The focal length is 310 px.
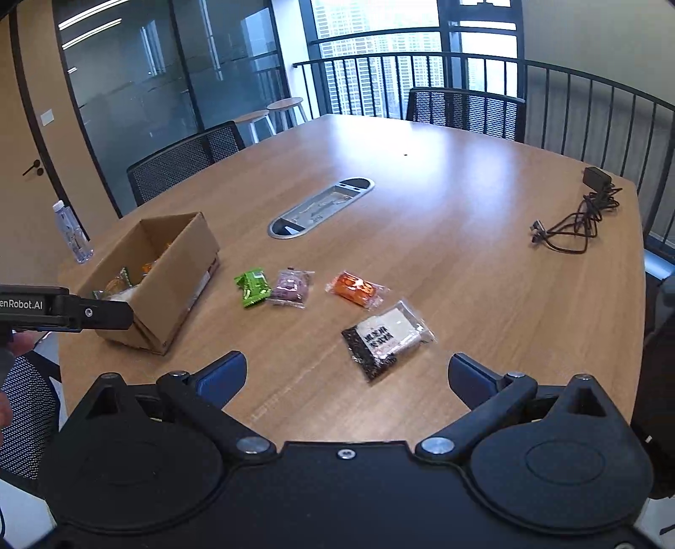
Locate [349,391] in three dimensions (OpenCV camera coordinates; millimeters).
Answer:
(5, 115, 311)

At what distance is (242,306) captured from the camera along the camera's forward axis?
0.428 metres

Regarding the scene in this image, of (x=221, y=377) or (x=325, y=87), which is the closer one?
(x=221, y=377)

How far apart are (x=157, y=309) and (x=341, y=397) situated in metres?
0.253

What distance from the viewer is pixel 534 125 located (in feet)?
4.317

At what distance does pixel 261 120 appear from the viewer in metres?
1.991

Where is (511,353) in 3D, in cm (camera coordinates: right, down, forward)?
(18.5, 8.2, 31.1)

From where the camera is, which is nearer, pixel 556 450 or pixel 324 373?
pixel 556 450

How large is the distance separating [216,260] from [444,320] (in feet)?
1.210

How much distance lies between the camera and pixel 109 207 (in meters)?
1.692

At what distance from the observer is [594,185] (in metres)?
0.537

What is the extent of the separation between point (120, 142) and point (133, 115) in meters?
0.205

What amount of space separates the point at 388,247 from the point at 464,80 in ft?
5.161

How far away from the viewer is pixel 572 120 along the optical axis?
1.130m

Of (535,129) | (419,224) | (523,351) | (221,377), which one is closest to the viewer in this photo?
(221,377)

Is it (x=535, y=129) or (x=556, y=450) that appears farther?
(x=535, y=129)

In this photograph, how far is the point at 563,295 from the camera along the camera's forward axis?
354 millimetres

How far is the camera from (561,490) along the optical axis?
0.037 metres

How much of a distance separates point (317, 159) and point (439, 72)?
1379 mm

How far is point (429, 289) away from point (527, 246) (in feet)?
0.636

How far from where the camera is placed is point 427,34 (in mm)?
1530

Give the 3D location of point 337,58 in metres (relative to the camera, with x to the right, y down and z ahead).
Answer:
(-0.060, -1.616, 1.897)

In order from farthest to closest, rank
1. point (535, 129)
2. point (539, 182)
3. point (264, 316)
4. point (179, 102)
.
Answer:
point (179, 102)
point (535, 129)
point (539, 182)
point (264, 316)
